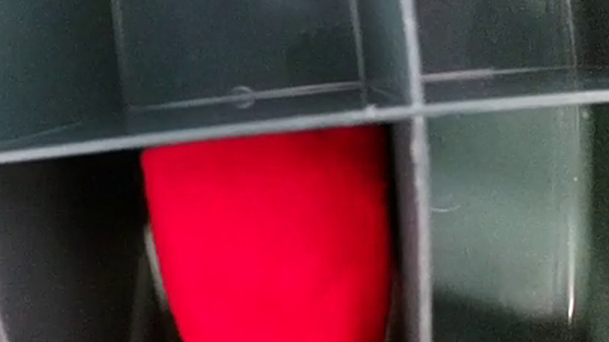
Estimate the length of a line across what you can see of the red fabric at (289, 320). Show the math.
Actual span ≈ 3.2 cm
Edges: (180, 331), (385, 312)
Span in the image = √((385 − 180)² + (331 − 312)²) = 206 px
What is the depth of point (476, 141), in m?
0.12
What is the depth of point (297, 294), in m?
0.07
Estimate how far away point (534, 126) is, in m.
0.11
